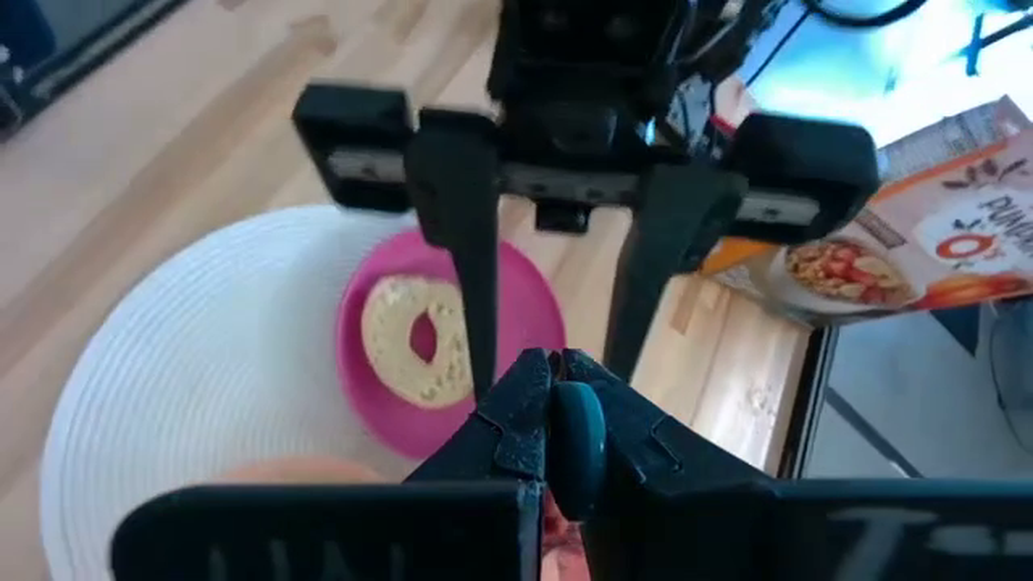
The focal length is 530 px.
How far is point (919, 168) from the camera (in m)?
0.42
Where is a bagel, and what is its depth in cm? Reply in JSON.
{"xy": [431, 384], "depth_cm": 40.0}
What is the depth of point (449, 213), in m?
0.16
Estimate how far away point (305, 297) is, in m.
0.39
